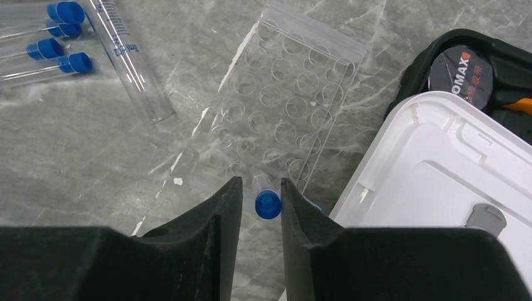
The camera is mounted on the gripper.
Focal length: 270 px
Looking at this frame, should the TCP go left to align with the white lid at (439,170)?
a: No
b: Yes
a
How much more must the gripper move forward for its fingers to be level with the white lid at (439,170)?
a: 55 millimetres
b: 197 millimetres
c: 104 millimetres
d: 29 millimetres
d
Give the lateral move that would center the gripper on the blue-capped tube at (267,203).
4 millimetres to the right
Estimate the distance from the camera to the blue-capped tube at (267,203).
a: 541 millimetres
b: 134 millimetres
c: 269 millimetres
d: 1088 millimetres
b
